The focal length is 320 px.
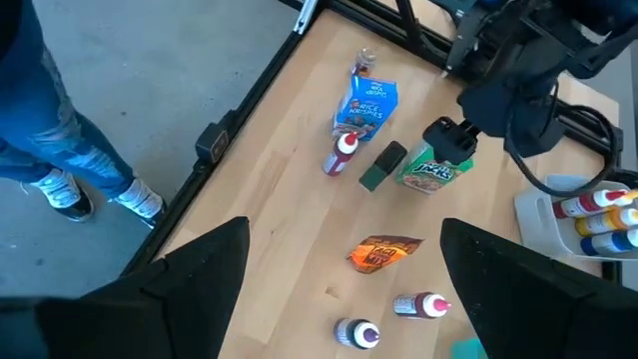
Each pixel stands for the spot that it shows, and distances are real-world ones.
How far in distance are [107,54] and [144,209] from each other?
0.830 metres

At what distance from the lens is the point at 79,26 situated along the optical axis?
1486 millimetres

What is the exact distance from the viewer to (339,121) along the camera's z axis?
546 millimetres

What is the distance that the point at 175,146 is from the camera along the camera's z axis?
4.546 ft

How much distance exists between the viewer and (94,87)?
54.95 inches

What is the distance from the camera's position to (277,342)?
0.446 metres

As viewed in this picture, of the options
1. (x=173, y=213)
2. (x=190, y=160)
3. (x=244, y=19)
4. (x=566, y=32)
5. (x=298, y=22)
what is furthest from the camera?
(x=244, y=19)

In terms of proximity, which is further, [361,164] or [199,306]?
[361,164]

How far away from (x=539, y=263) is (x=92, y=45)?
6.170 ft

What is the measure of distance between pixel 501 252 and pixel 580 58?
290 millimetres

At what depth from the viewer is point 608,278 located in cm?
59.6

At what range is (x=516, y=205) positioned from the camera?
61.5 centimetres

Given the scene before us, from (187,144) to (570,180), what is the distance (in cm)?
132.2

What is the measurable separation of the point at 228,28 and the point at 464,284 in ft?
6.057

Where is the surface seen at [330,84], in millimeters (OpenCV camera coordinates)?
(23, -186, 632)

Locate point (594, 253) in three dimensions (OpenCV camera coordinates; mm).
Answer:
(512, 137, 598)

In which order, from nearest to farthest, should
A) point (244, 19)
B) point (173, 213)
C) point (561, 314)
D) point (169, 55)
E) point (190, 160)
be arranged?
point (561, 314) → point (173, 213) → point (190, 160) → point (169, 55) → point (244, 19)

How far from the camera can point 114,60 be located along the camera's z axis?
146.3 centimetres

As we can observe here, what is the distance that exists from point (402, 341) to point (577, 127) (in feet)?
2.057

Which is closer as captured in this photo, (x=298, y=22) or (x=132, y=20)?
(x=298, y=22)

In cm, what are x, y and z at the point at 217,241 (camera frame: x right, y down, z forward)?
(-2.6, 1.6, 8.4)

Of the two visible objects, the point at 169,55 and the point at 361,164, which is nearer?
the point at 361,164

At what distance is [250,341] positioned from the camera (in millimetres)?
439
